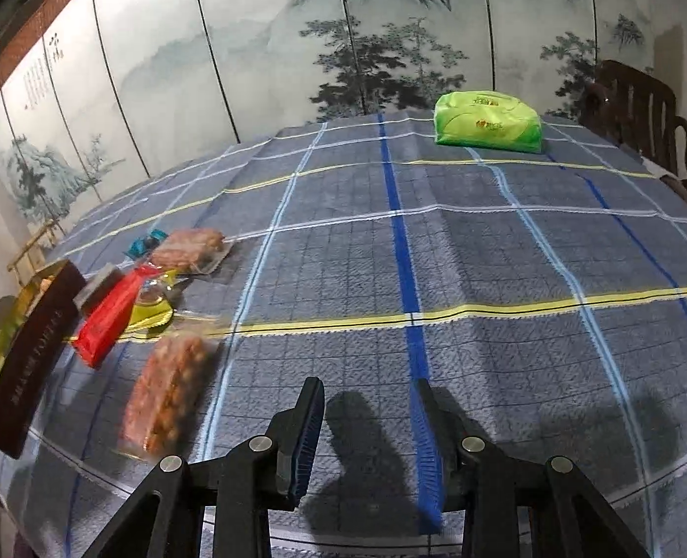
1. What is the distance between the camera and the spot at [505, 179]?
Depth: 10.3 inches.
2. How far does the spot at [472, 242] lie from the point of view of this shot?
About 7.7 inches from the camera.
3. The spot at [263, 426]: less than 3.9 inches from camera?
No.
4. I need to know if the spot at [116, 401] is closer than 4 inches to the camera.
No.
5. How far off is the spot at [472, 242] from the spot at [327, 489]?
My estimate is 6.9 inches.
